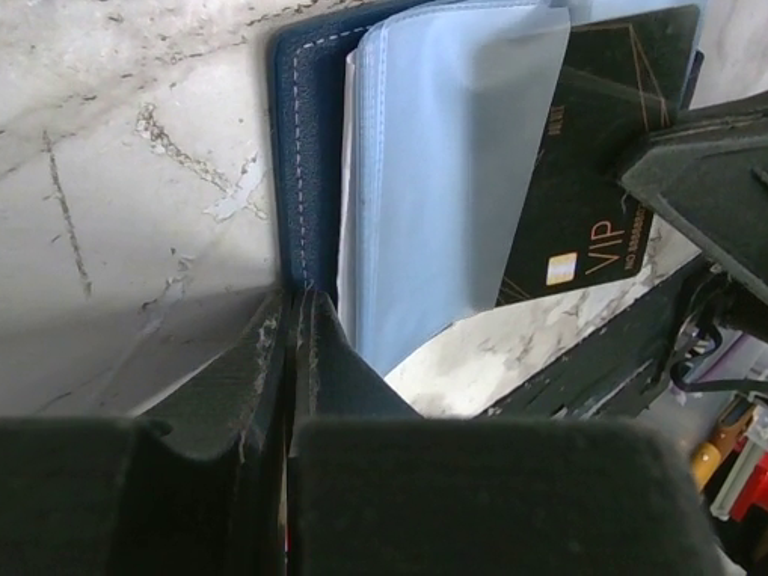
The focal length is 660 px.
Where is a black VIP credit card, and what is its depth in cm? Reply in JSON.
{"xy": [623, 86], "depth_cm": 15.9}
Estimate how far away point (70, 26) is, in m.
0.094
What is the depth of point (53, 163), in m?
0.101
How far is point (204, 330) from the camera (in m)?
0.139
